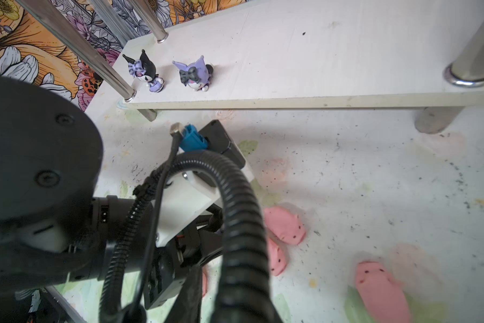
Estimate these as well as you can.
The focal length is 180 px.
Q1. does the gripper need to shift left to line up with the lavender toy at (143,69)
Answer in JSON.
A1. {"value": true}

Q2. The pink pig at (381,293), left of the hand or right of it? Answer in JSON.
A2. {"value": "right"}

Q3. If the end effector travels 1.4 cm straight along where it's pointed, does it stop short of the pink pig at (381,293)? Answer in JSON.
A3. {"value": true}

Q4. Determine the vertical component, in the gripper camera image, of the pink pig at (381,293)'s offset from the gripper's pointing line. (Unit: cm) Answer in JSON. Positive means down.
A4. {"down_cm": 6.5}

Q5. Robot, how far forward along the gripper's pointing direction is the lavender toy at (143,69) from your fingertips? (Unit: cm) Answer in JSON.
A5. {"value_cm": 26.6}

